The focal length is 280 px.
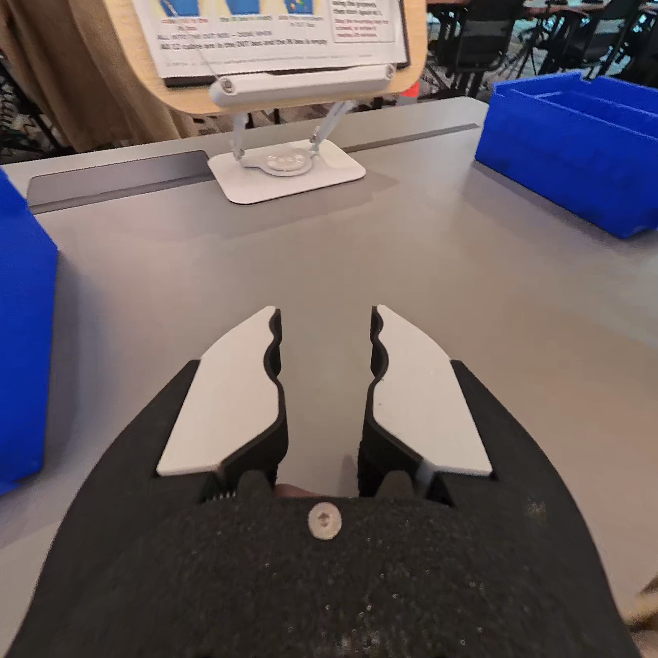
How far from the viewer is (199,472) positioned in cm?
6.0

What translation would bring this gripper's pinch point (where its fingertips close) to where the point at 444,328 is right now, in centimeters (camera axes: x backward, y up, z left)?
(-12.3, -0.9, -11.3)

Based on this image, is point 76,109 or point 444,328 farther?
point 76,109

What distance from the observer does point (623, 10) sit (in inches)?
87.05

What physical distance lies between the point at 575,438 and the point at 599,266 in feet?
0.782

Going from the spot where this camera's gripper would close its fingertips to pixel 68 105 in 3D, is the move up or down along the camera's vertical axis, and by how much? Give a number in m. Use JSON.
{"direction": "up", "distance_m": 0.968}

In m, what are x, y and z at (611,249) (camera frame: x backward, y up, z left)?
(-0.346, 0.100, -0.354)

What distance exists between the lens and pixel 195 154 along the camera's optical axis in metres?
0.478

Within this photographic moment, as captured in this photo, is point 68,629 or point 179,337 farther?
point 179,337

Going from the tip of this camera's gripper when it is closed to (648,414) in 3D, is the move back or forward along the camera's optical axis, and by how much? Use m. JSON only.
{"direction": "forward", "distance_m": 0.076}

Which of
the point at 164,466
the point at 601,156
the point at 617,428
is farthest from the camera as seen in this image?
the point at 601,156

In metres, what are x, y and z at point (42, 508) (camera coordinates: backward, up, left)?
(-0.173, -0.112, 0.179)

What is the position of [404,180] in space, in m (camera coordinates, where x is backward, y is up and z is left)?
(-0.442, 0.237, -0.122)

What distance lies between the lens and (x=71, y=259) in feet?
1.021

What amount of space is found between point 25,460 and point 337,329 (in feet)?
0.757

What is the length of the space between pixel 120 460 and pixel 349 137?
0.629 meters

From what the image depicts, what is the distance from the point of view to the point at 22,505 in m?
0.173

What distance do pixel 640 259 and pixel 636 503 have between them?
1.010 ft

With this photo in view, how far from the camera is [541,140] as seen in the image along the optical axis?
0.388 meters

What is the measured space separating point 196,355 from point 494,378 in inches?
10.12

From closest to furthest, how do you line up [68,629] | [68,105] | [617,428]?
[68,629], [617,428], [68,105]

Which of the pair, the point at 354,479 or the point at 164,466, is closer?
the point at 164,466

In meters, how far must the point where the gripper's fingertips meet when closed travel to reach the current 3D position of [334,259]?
0.194

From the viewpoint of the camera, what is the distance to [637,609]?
155mm

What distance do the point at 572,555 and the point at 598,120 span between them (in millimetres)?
485

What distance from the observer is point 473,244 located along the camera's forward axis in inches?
13.65

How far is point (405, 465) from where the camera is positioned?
65 millimetres
